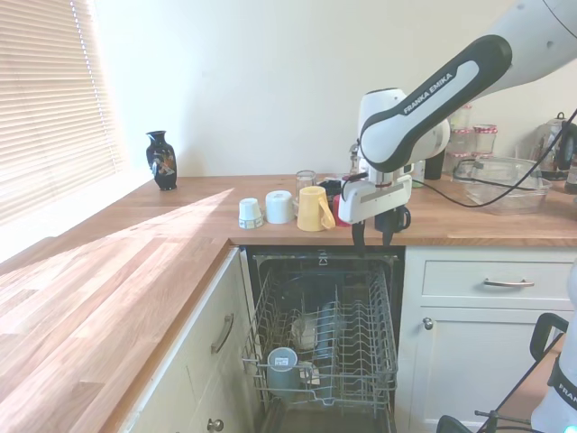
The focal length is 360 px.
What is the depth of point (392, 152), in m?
0.577
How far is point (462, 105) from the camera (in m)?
0.510
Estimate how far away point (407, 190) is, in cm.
81.4
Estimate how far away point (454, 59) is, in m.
0.493
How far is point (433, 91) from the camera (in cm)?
51.6
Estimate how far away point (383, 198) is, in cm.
77.2
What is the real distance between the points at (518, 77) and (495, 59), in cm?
4.6
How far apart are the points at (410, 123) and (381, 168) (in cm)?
9.0
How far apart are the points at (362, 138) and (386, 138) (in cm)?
4.7
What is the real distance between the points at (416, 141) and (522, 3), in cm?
21.1
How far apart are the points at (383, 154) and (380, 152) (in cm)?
0.6
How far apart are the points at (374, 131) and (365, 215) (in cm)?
21.4
